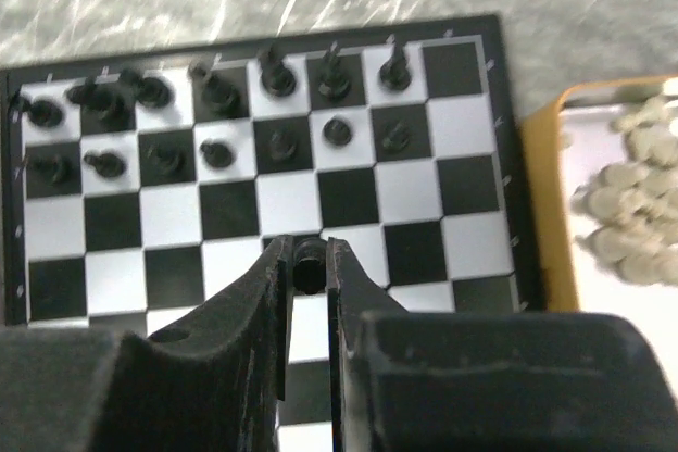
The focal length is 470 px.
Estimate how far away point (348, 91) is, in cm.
25.5
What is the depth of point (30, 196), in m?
0.254
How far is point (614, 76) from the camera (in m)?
0.269
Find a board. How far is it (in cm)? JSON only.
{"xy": [128, 245], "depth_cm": 24.9}
